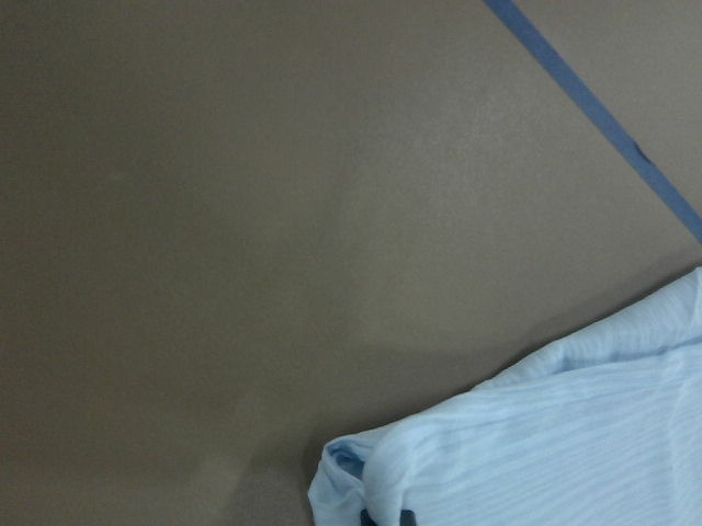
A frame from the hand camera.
[request] Given the surface at [37, 216] and the surface at [242, 143], return the one farther from the camera.
[reply] surface at [242, 143]
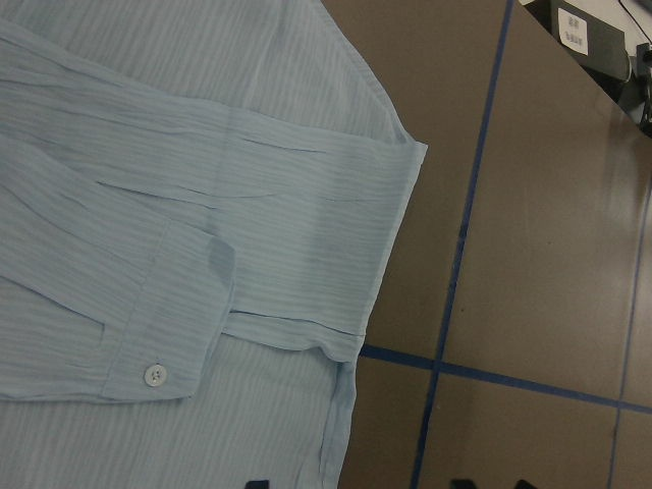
[request] Given the surface at [297, 111] and the surface at [122, 85], return the one farther from the camera.
[reply] surface at [297, 111]
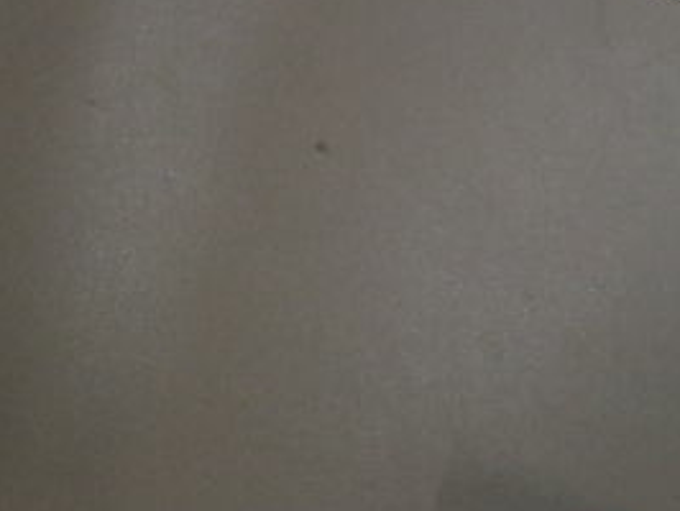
[request] Given the surface at [139, 129] and the surface at [635, 47], return the one farther from the camera.
[reply] surface at [635, 47]
